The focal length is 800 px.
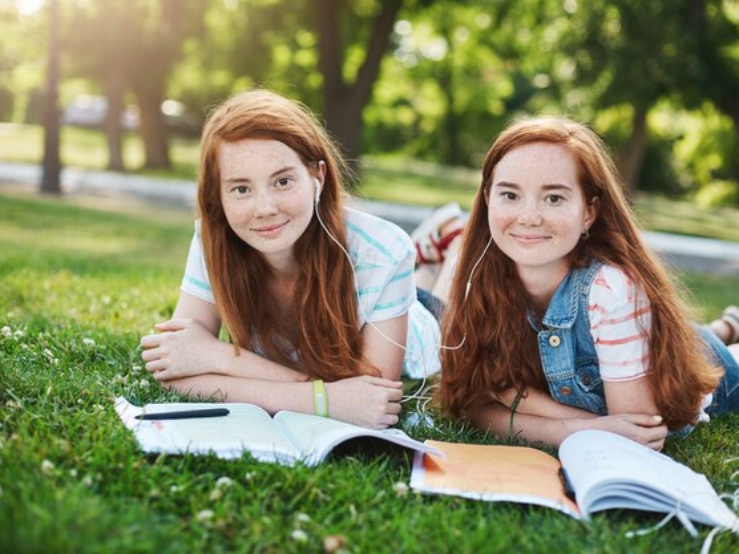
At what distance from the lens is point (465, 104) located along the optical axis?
36305 mm

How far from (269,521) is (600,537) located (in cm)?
94

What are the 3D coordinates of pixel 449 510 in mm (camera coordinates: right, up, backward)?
(243, -706, -2429)

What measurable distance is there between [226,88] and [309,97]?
11.5 ft

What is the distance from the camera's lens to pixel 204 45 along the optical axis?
894 inches

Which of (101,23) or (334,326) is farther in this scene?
(101,23)

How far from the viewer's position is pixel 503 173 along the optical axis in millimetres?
3187

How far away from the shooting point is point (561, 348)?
3.26 meters

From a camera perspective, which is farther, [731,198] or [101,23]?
[731,198]

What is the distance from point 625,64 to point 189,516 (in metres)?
13.8

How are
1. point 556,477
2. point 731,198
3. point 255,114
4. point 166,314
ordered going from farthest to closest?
point 731,198 > point 166,314 > point 255,114 > point 556,477

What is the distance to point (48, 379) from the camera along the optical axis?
315cm

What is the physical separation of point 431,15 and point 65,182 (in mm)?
10847

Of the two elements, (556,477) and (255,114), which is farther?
(255,114)

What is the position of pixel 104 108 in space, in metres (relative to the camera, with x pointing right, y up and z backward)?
(-11.72, 7.46, -35.58)

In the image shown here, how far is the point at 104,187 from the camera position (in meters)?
16.0

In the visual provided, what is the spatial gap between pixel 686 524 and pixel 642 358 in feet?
2.59

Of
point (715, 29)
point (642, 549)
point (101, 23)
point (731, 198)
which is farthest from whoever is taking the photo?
point (731, 198)

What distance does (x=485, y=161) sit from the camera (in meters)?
3.34

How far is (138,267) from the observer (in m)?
6.95

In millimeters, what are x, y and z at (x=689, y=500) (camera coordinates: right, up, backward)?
(958, -669, -2411)

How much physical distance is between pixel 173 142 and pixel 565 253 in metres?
30.0

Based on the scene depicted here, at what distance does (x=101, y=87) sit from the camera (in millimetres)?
22090
